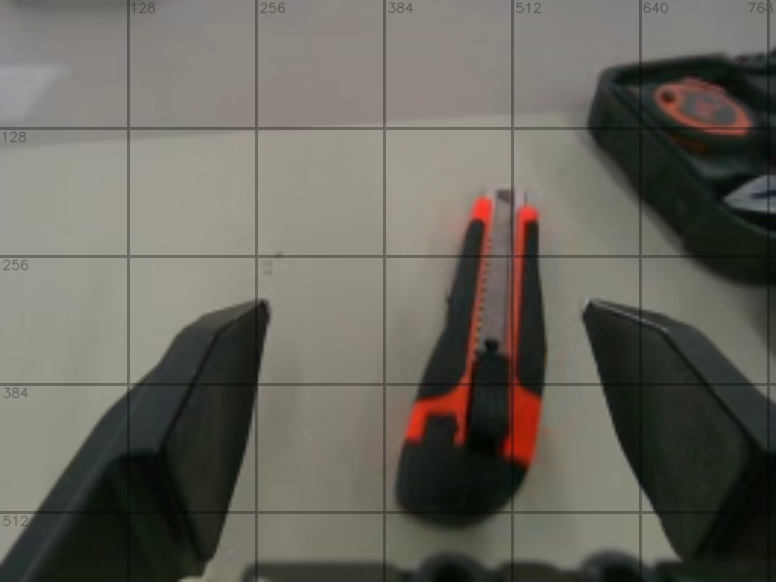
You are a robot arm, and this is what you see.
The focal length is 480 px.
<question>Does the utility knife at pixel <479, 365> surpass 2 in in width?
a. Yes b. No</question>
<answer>b. No</answer>
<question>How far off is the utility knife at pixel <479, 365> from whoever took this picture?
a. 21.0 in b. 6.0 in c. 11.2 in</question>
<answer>b. 6.0 in</answer>
